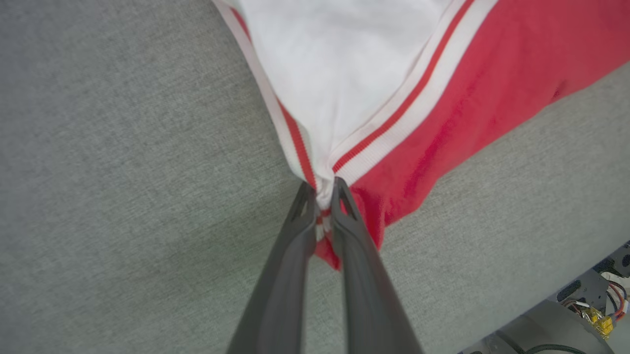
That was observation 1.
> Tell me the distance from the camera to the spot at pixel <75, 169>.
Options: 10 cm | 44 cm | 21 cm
10 cm
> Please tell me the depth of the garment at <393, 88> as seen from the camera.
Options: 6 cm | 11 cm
11 cm
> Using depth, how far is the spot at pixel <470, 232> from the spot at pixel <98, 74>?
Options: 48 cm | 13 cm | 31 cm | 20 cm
20 cm
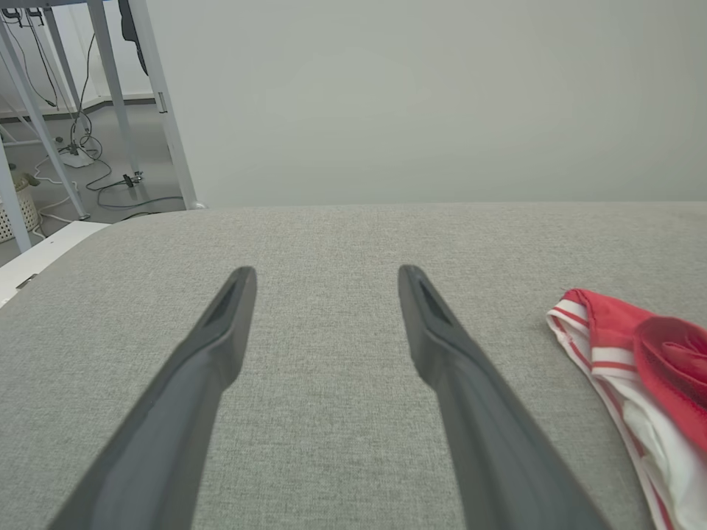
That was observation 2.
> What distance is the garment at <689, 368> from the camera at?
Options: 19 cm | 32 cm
19 cm
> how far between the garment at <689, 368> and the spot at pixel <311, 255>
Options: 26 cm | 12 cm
26 cm
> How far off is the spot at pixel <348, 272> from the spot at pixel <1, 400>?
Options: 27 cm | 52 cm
27 cm
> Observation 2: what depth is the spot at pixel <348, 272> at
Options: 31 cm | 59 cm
31 cm
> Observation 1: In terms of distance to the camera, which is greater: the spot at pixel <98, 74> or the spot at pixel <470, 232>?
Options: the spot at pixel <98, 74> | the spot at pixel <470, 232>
the spot at pixel <470, 232>
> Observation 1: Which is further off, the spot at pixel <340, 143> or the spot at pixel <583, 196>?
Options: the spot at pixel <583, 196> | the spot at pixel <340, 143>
the spot at pixel <583, 196>
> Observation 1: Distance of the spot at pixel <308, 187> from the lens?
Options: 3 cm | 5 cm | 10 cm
10 cm
